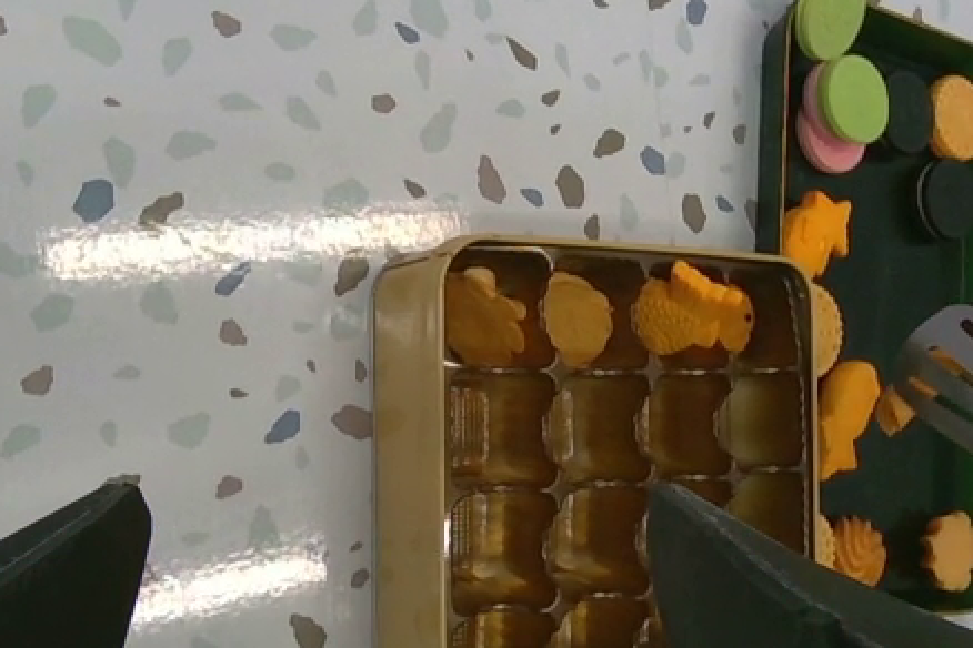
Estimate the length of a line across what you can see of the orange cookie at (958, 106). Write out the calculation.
True size: about 4.7 cm
Edges: (958, 76), (958, 158)
Size in pixels = 158 - 76 = 82 px
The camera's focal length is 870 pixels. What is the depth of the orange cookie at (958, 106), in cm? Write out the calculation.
Depth = focal length * true size / size in pixels = 870 * 4.7 / 82 = 49.9 cm
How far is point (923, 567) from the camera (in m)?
0.47
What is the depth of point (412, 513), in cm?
30.2
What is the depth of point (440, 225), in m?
0.35
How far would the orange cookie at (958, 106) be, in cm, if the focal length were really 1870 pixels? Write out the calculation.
Depth = focal length * true size / size in pixels = 1870 * 4.7 / 82 = 107.2 cm
